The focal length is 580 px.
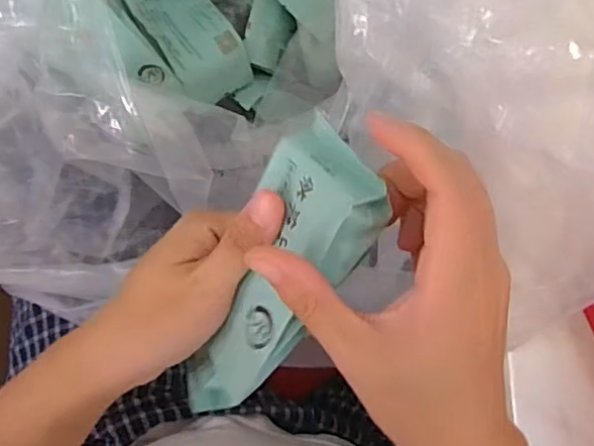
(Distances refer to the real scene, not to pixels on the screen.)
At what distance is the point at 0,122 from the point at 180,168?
0.119m

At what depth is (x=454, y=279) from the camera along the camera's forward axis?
204 millimetres

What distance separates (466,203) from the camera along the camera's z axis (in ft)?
0.656

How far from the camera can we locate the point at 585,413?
0.352 meters

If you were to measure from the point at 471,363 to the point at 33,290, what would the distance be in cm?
34.1

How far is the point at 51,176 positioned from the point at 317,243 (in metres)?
0.259

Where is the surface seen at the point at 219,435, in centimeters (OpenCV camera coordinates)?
(-5.8, 15.8, 43.3)

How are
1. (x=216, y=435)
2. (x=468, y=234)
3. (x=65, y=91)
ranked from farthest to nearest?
(x=216, y=435) → (x=65, y=91) → (x=468, y=234)

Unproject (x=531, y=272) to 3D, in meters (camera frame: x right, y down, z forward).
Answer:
(0.137, 0.029, 0.340)

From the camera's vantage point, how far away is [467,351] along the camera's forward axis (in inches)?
8.27

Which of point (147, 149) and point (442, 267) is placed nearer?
point (442, 267)

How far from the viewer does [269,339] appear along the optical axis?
246 mm

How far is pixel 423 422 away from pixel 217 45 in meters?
0.303

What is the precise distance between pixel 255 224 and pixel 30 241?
0.775 feet

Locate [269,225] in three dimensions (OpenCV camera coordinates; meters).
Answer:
(-0.012, 0.001, 0.248)

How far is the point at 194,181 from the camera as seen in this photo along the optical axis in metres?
0.396

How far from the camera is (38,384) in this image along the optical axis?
269mm

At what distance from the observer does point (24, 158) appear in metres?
0.398

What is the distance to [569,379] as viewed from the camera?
35.1 centimetres

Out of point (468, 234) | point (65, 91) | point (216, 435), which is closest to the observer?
point (468, 234)

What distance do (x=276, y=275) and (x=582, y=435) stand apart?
0.251m

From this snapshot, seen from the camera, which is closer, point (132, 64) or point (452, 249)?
point (452, 249)

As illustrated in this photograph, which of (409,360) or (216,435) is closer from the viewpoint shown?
(409,360)
